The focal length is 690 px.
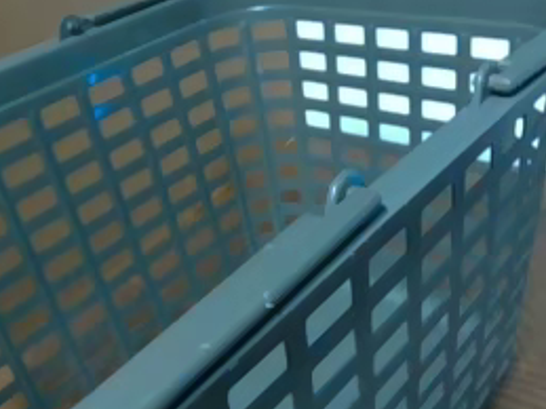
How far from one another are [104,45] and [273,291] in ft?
1.066

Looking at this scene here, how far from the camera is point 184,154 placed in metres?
0.526

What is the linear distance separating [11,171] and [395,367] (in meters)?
0.263

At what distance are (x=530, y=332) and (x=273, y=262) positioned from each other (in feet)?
1.361

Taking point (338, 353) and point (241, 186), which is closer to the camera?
point (338, 353)

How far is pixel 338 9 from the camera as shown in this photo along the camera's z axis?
48.3 cm

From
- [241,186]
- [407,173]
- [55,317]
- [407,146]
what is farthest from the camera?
[241,186]

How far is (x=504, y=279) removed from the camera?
1.225 ft

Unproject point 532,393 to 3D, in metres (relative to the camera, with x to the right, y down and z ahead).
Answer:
(0.186, 0.135, 0.476)

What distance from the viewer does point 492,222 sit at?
1.055 feet

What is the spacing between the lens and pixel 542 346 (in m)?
0.513

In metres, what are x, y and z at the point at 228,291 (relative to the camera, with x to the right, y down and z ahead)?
(-0.011, 0.022, 0.170)

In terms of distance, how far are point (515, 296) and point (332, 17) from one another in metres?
0.230

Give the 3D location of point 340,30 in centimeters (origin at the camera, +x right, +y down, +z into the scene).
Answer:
(5.0, -12.8, 50.9)

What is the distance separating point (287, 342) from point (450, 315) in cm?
13.3

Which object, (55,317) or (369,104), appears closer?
(55,317)

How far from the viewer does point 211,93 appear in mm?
527

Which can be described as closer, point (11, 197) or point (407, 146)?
point (11, 197)

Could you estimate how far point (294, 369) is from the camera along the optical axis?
0.216m

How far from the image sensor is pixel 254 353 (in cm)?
19.6

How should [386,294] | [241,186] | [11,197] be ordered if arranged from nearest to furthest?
[386,294], [11,197], [241,186]

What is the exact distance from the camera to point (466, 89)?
1.447 ft

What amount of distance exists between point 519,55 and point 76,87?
0.275 meters
